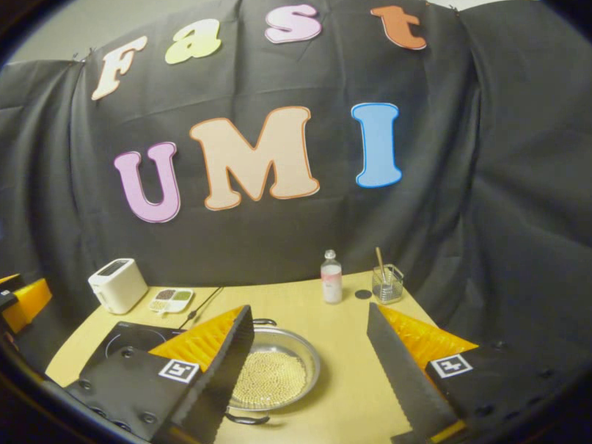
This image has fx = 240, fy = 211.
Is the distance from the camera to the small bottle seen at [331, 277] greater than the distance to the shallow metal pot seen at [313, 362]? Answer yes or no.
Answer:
Yes
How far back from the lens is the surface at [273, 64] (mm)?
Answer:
Roughly 562 millimetres.
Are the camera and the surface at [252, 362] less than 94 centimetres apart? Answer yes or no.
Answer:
Yes
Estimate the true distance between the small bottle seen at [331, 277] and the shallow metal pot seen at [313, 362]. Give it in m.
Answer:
Just about 0.297 metres.
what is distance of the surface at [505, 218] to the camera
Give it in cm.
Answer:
I'd say 54.1 centimetres.
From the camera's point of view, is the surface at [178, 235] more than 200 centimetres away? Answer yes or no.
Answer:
No
